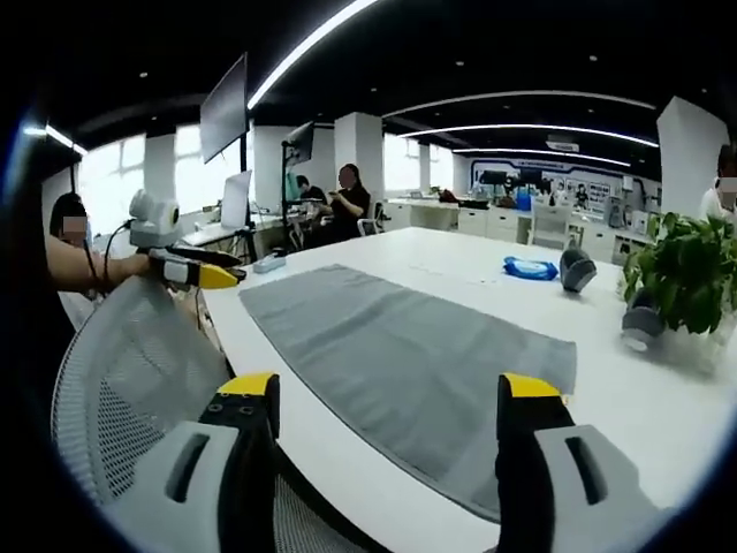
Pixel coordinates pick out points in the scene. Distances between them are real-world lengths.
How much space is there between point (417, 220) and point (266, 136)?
11.916 ft

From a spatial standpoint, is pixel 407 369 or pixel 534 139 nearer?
pixel 407 369

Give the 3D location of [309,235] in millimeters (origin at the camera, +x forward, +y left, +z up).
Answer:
(2689, 821, 379)

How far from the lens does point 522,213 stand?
2.649 meters

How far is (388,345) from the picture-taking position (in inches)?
14.83

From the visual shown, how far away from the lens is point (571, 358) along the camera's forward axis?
28.8 cm

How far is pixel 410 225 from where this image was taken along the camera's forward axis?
3.637 metres

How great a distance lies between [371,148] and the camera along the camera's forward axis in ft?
14.997

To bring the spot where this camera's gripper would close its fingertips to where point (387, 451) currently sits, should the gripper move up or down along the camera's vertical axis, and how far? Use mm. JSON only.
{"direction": "down", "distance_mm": 131}

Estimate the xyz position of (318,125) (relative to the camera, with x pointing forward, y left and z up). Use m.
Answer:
(4.746, 1.431, 3.287)

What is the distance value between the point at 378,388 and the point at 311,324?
20.3cm

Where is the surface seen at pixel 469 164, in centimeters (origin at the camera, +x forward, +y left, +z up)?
(626.3, -255.1, 302.3)

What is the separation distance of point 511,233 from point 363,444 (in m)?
2.862

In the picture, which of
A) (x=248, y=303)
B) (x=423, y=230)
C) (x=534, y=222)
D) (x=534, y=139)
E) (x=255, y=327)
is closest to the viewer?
(x=255, y=327)

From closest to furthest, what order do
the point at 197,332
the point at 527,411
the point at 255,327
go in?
the point at 527,411
the point at 197,332
the point at 255,327

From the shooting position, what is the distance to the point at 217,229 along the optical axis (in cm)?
94.8

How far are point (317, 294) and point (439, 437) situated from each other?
434mm

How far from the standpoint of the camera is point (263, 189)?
4.357m

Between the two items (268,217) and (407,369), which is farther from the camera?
(268,217)

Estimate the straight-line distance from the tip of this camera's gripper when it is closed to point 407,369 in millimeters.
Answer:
213

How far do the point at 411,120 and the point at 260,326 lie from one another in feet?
19.906

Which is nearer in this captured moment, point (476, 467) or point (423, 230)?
point (476, 467)

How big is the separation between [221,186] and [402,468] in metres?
5.005

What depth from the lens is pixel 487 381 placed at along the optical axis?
0.282 meters

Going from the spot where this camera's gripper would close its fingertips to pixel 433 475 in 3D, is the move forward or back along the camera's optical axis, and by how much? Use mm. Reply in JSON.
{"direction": "forward", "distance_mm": 37}

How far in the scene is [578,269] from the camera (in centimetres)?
46.5

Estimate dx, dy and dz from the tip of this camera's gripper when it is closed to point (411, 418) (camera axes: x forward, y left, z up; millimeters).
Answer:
(110, -24, -116)
